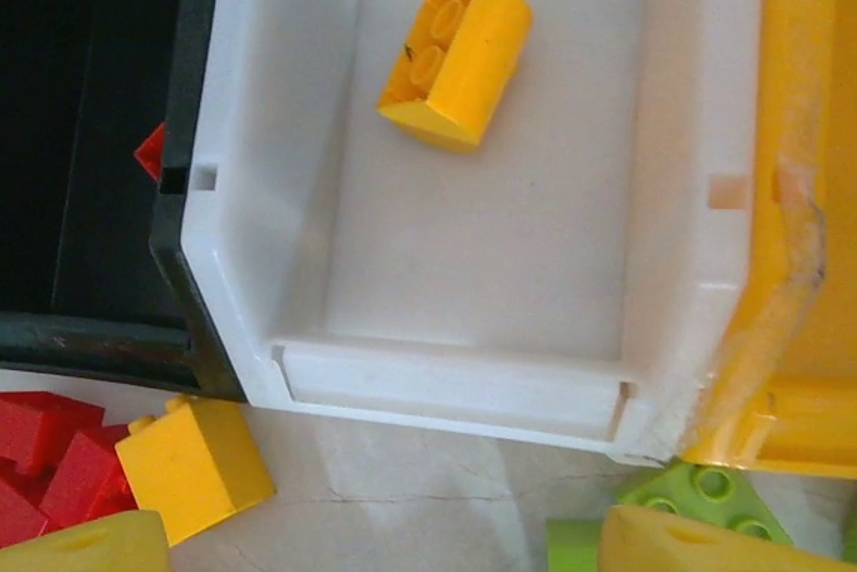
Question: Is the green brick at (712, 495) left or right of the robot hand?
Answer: right

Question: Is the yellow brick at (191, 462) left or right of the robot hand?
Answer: left

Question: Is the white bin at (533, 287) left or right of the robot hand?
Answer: right

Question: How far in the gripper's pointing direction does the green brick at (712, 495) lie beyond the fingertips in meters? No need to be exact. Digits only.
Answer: 0.05

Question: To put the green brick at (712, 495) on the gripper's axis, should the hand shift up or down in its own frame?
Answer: down

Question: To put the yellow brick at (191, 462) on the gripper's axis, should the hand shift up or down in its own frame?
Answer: down

